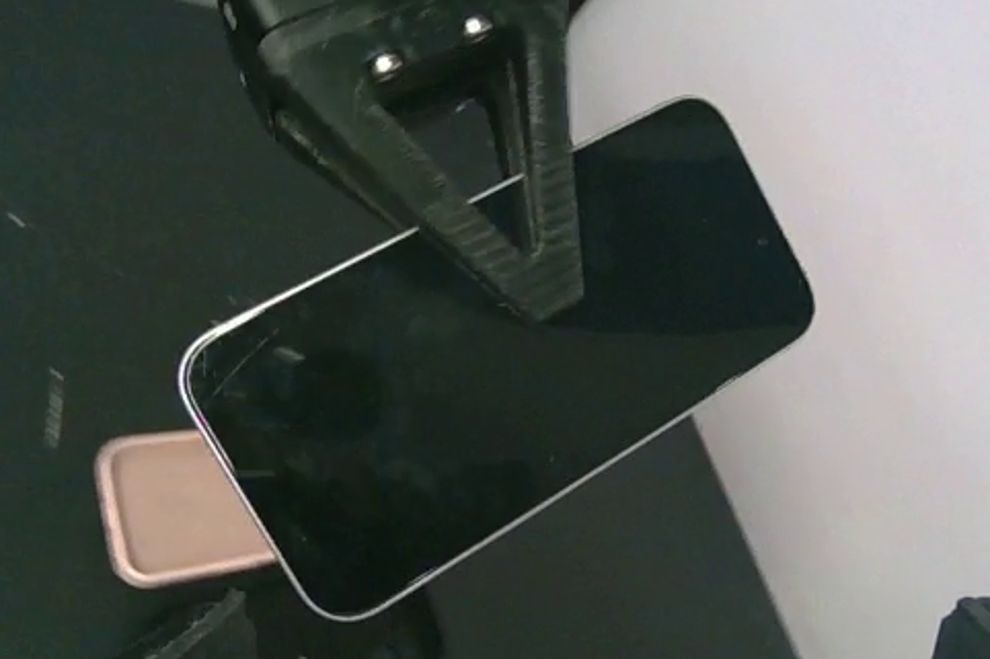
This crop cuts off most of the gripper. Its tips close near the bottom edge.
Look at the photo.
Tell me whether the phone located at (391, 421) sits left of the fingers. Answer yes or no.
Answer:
Yes
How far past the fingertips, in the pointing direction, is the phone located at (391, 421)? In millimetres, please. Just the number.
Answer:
80
